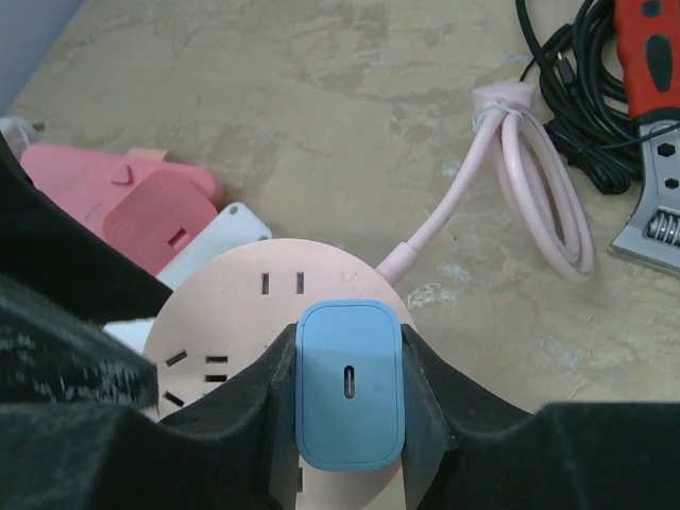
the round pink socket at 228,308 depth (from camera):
0.165m
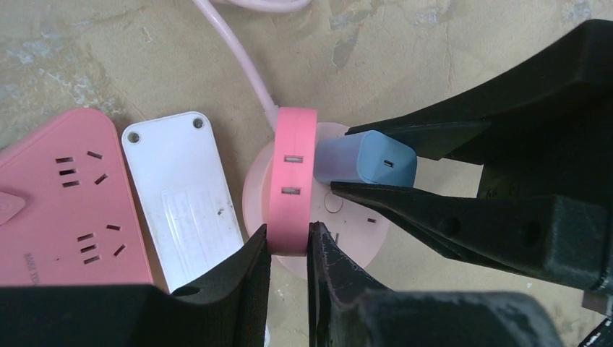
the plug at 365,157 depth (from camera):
0.157m
